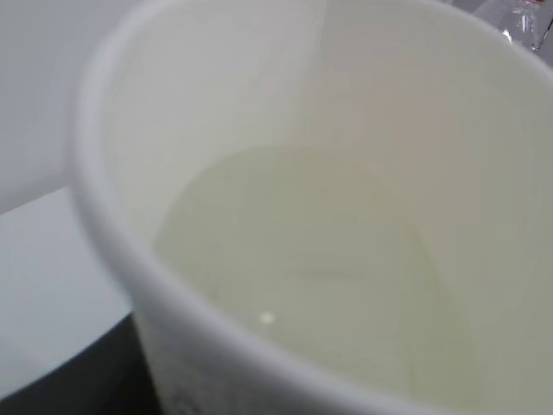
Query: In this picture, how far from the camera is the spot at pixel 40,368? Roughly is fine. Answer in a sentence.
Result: The photo places the spot at pixel 40,368 at a depth of 21 cm.
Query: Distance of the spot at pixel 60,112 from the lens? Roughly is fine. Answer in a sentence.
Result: The photo places the spot at pixel 60,112 at a depth of 30 cm.
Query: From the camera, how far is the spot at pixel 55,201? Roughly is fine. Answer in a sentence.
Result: In this image, the depth of the spot at pixel 55,201 is roughly 32 cm.
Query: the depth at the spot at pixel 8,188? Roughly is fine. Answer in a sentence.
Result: The distance between the lens and the spot at pixel 8,188 is 29 cm.
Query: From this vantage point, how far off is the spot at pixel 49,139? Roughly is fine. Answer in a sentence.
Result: In camera coordinates, the spot at pixel 49,139 has a depth of 30 cm.
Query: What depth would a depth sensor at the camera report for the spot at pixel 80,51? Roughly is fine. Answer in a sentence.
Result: The distance from the camera to the spot at pixel 80,51 is 29 cm.
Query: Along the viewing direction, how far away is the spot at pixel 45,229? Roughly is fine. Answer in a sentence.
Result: The distance from the camera to the spot at pixel 45,229 is 29 cm.
